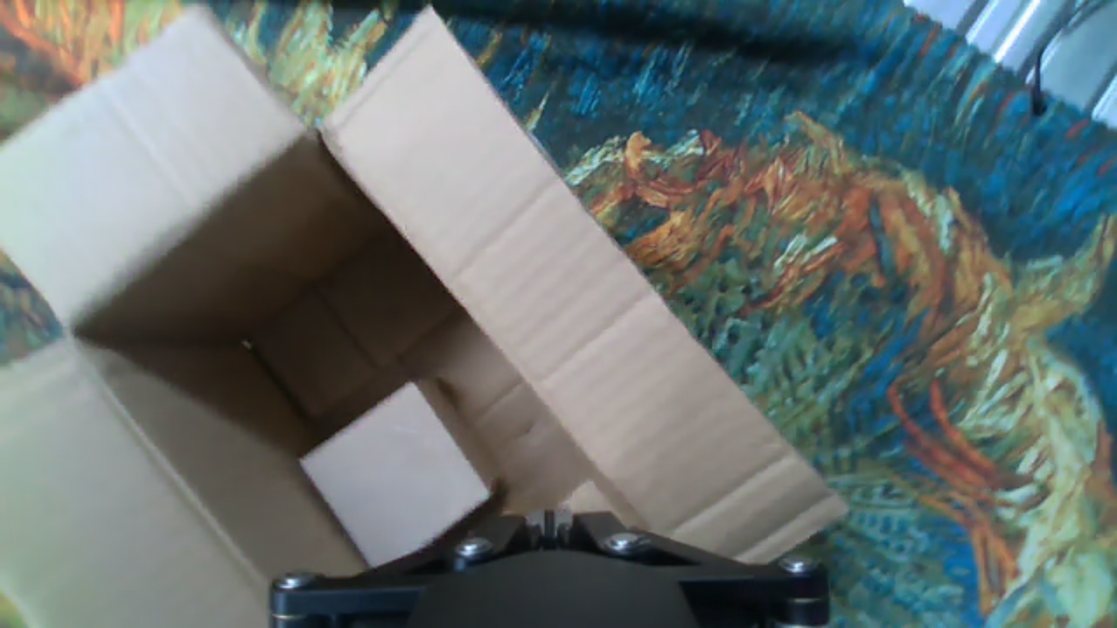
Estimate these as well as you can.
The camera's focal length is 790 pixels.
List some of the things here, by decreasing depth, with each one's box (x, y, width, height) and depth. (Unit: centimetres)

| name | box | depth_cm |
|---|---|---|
| small white box | [302, 382, 192, 185] | 33.7 |
| open cardboard box | [0, 9, 845, 619] | 32.6 |

